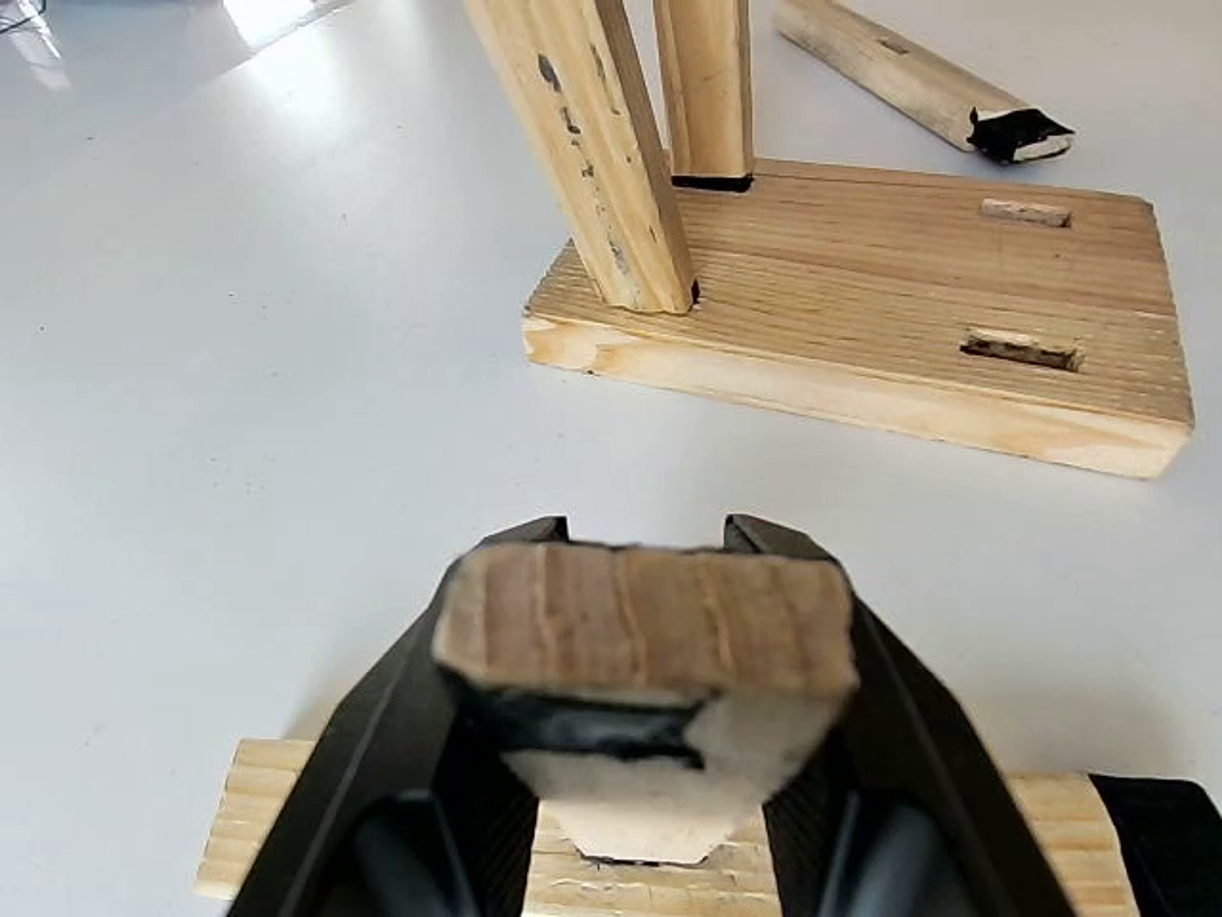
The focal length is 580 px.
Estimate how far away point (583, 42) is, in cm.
15.2
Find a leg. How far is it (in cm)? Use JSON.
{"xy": [617, 228], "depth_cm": 18.8}
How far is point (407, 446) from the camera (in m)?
0.201
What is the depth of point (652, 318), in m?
0.207
